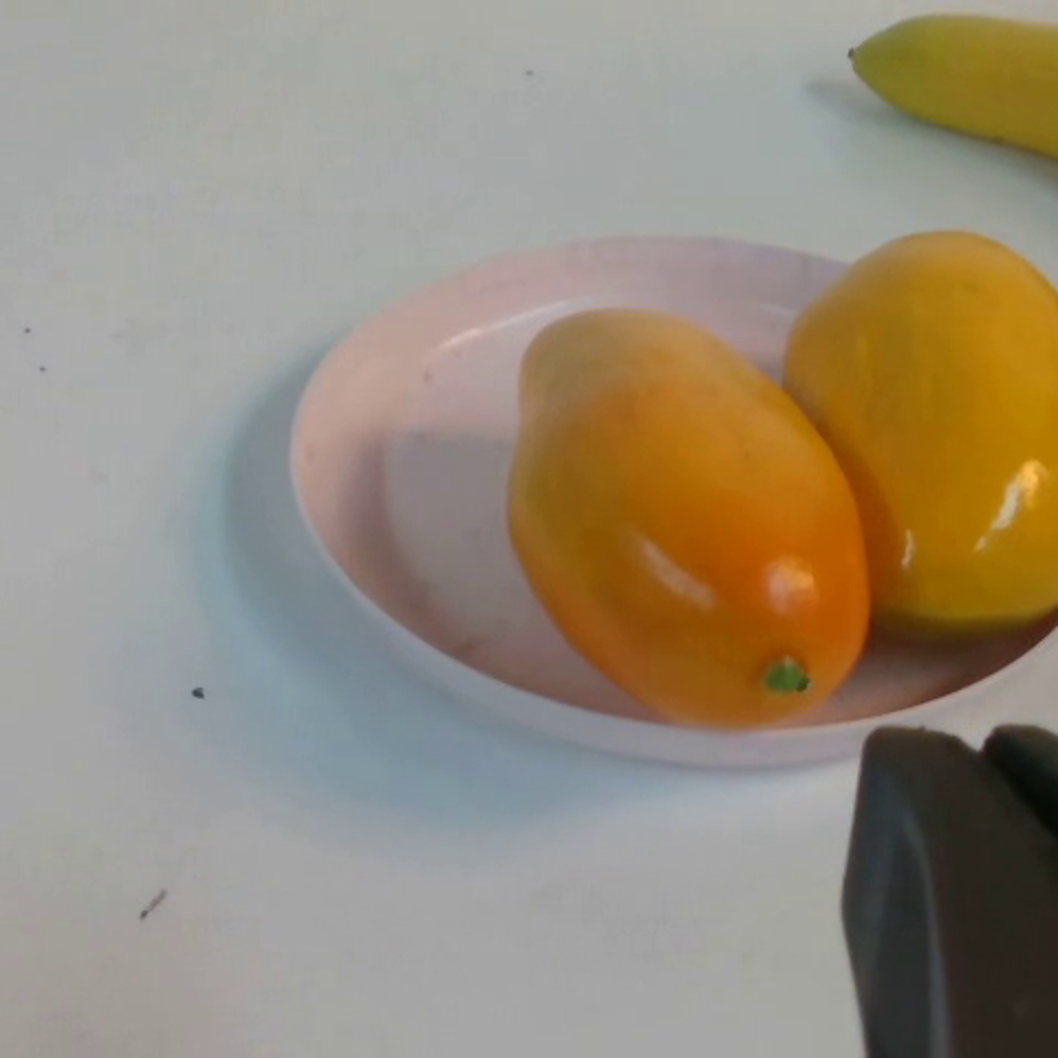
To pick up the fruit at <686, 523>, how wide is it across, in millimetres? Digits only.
64
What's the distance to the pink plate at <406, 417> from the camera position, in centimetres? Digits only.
34.5
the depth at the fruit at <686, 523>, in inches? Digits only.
9.1
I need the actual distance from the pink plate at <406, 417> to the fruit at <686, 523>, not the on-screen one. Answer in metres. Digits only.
0.129
